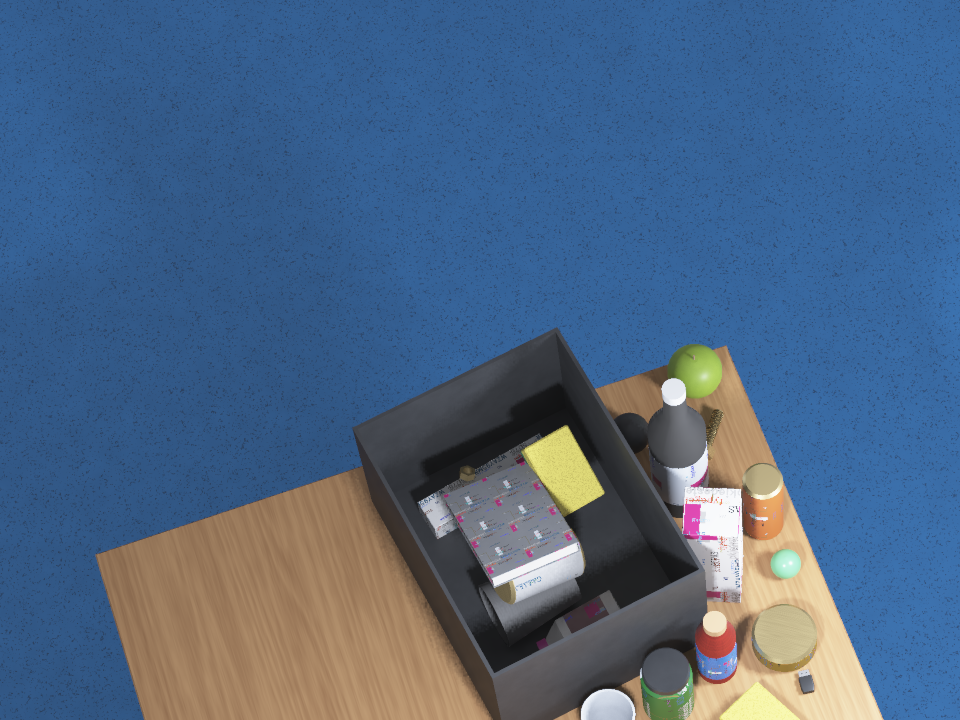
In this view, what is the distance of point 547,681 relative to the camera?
4082mm

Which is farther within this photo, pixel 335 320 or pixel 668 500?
pixel 335 320

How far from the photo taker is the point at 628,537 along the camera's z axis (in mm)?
4305

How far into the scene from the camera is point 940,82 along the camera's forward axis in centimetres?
563.8

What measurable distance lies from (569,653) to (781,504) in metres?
0.378

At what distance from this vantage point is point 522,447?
4.343 m

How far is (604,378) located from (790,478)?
36.2 centimetres

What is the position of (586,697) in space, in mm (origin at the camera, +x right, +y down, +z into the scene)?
(138, 438, 4187)

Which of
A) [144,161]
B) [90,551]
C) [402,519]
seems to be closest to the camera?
[402,519]

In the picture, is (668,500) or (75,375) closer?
(668,500)

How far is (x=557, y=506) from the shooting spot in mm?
4192

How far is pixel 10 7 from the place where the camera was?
588.6 cm

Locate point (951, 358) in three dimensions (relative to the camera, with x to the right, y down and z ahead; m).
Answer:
(0.787, -0.002, 5.381)

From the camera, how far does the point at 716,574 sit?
4175 mm

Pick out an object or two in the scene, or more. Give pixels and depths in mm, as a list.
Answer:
- box [716,538]: 4078 mm
- jar [667,685]: 4080 mm

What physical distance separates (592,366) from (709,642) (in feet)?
4.529

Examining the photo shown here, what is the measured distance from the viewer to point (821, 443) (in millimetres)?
5328

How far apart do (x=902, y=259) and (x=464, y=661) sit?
5.177ft
